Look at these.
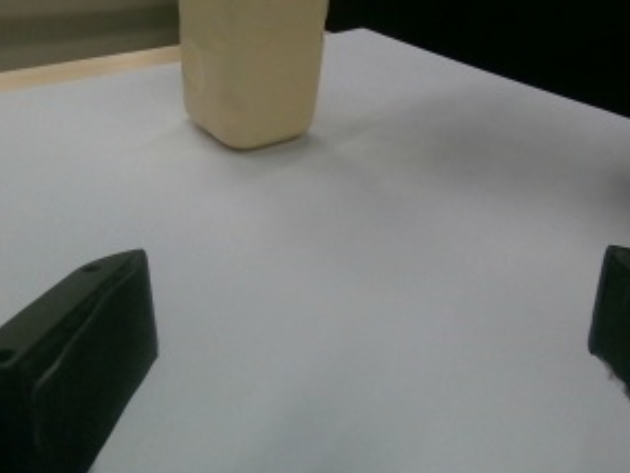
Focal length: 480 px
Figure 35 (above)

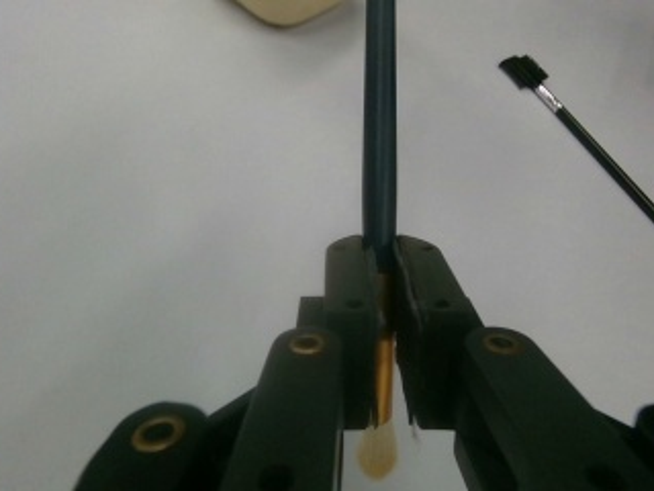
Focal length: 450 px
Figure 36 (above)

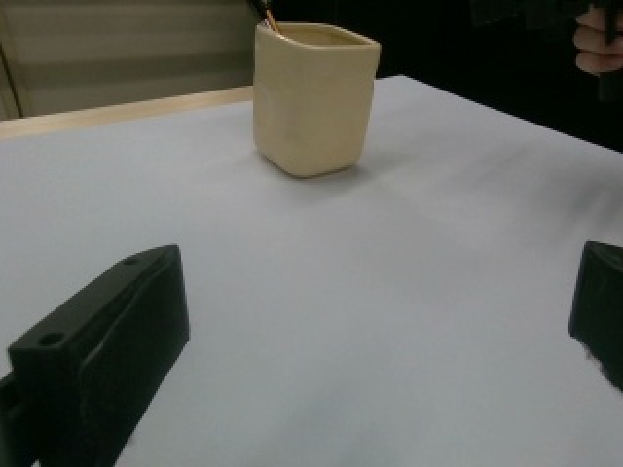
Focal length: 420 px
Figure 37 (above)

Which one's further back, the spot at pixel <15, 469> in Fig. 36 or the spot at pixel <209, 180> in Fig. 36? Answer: I think the spot at pixel <209, 180> in Fig. 36.
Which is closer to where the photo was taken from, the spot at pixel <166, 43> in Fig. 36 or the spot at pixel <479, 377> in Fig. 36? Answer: It's the spot at pixel <479, 377> in Fig. 36.
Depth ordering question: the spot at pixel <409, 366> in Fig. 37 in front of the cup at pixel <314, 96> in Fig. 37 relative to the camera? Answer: yes
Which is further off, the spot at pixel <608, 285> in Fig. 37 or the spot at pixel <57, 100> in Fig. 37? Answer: The spot at pixel <57, 100> in Fig. 37 is deeper.
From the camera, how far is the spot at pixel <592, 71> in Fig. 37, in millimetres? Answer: The spot at pixel <592, 71> in Fig. 37 sits about 341 millimeters away.
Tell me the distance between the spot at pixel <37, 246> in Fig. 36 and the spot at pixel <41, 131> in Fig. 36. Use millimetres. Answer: ~56 millimeters
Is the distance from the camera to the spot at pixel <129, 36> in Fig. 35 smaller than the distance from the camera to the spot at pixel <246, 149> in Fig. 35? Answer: no
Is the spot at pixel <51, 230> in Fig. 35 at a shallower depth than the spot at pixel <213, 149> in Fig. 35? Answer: yes
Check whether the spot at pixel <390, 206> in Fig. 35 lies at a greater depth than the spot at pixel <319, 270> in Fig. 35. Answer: yes
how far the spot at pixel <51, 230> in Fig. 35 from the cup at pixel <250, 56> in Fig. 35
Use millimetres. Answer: That's roughly 158 millimeters.
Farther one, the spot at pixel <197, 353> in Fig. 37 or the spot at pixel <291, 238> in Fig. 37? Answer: It's the spot at pixel <291, 238> in Fig. 37.
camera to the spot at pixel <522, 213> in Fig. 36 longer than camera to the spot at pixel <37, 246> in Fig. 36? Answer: yes
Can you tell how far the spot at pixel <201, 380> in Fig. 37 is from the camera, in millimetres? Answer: That's 199 millimeters.
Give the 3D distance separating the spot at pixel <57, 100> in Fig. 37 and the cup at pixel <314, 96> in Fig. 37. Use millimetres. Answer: Close to 1323 millimeters.
